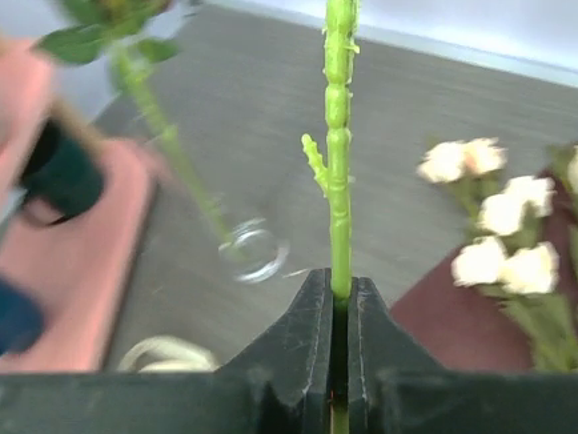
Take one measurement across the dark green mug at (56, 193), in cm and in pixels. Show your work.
True size ~ 10.1 cm
Opposite edges: (41, 225), (80, 145)
Size in pixels = sqrt((80 - 41)**2 + (225 - 145)**2) = 89 px
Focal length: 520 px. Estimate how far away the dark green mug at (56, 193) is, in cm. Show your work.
Depth = focal length * true size / size in pixels = 520 * 10.1 / 89 = 59.0 cm
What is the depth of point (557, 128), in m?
0.550
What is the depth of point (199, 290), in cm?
55.7
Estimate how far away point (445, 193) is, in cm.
54.2
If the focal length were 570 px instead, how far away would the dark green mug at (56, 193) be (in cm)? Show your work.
Depth = focal length * true size / size in pixels = 570 * 10.1 / 89 = 64.7 cm
